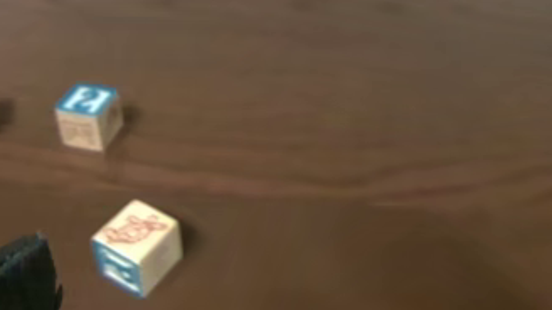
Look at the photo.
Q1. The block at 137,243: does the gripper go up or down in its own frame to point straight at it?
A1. down

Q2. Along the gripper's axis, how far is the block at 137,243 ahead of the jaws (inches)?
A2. 5.3

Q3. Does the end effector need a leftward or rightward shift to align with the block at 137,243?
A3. left

